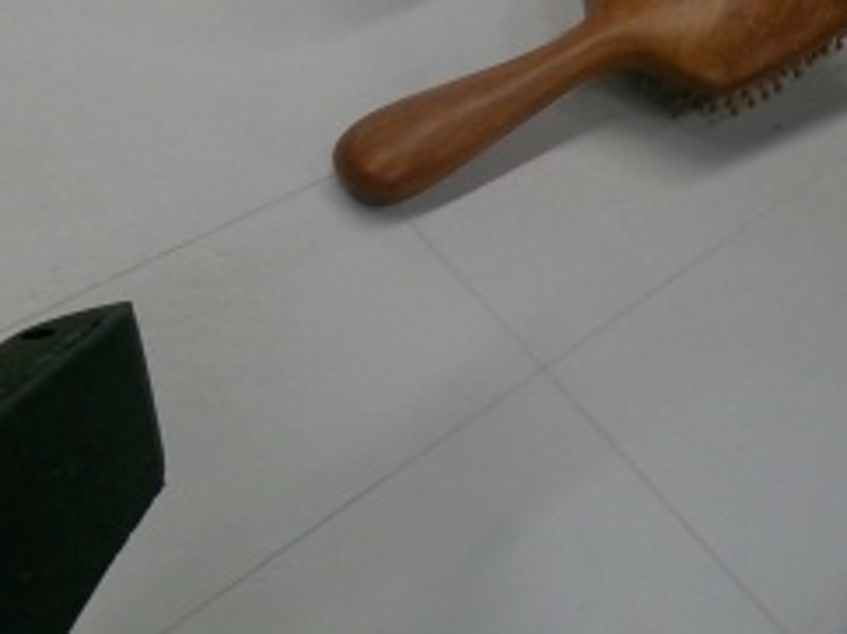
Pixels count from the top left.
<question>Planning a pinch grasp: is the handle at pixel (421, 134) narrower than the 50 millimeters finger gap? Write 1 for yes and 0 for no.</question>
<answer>1</answer>
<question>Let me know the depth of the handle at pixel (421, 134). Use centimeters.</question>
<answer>23.2 centimeters.</answer>
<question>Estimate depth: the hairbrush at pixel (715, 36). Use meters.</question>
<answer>0.247 meters.</answer>
